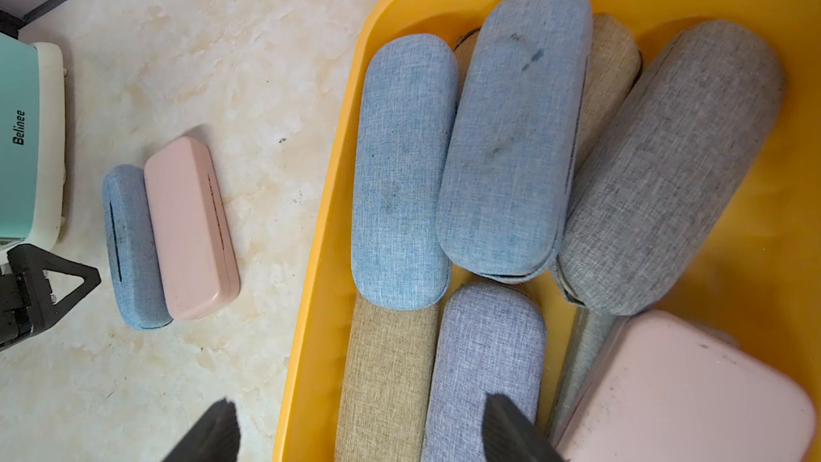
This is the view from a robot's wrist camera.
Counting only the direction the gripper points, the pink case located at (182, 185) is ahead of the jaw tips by 0.290m.
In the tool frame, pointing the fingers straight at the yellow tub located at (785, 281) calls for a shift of 0.205m right and 0.029m down.
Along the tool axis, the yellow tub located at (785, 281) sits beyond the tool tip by 0.092m.
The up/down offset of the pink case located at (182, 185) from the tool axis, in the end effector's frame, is 0.070m down.
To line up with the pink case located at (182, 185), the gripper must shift left.
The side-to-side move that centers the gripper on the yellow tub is 0.205m right.
